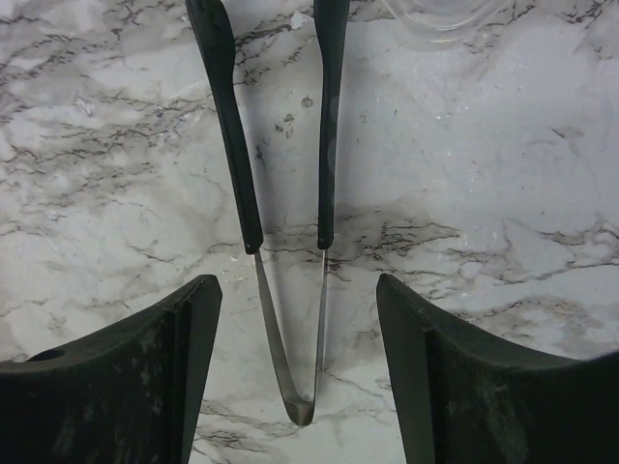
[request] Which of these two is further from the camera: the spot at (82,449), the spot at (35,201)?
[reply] the spot at (35,201)
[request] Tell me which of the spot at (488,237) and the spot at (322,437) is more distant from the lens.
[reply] the spot at (322,437)
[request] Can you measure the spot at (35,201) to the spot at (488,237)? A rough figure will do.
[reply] 0.26 m
